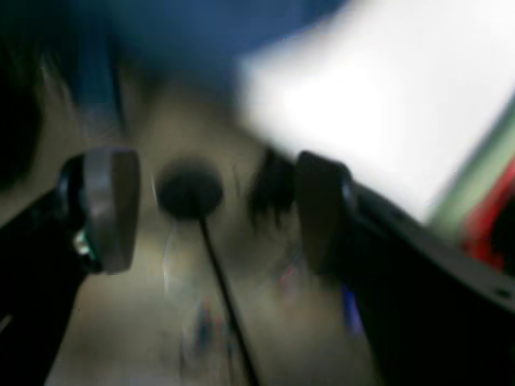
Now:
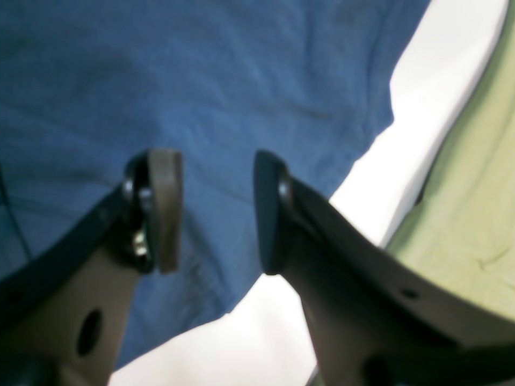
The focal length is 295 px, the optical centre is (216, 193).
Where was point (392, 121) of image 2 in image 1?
out of view
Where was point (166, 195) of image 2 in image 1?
moved
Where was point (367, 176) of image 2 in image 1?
out of view
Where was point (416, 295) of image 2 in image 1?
on the gripper
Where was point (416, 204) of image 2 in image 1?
out of view
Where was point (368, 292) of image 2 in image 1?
on the gripper
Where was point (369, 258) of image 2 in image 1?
on the gripper
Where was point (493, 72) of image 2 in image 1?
out of view
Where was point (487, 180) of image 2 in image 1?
out of view
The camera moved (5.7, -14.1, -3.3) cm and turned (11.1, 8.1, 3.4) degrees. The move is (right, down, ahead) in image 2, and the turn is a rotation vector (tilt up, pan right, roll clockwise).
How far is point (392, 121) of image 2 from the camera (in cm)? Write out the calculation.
In image 1: out of view, so can't triangulate
Depth by eye ≈ 21.3 cm
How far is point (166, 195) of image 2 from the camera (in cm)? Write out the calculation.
In image 1: it moved, so can't triangulate
Depth by eye ≈ 8.4 cm
